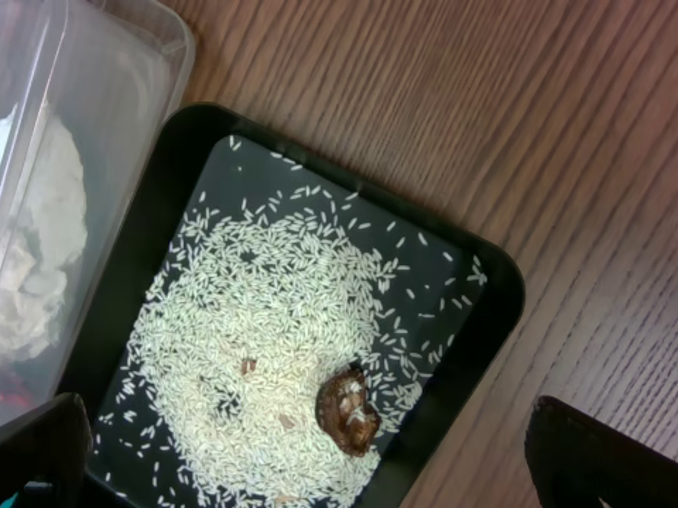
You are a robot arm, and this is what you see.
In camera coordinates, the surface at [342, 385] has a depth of 25.1cm.
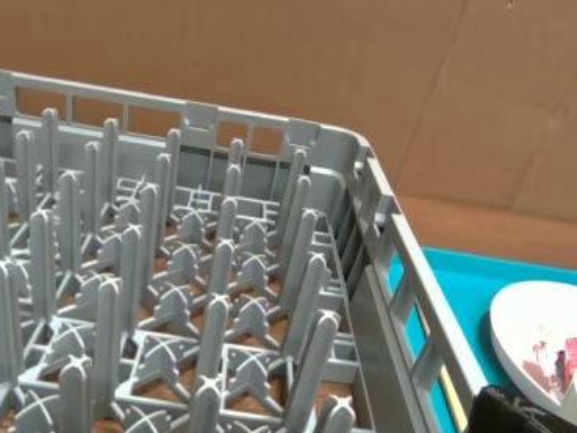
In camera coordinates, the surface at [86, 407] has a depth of 19.8cm.
